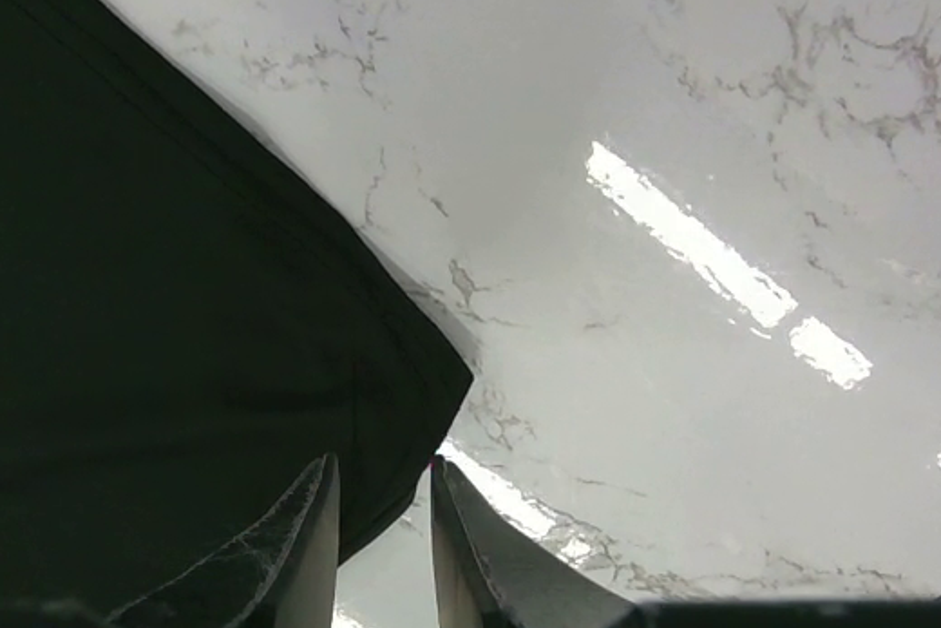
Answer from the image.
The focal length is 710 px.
Input: How far forward must the end effector still travel before its fingertips come level with the fabric located at (98,323)? Answer in a sentence.
Output: In the gripper's forward direction, the gap from the tips to the fabric located at (98,323) measures 7.8 centimeters.
Input: Is the fabric located at (98,323) located at the right of the gripper, in this picture? (yes/no)
Output: no
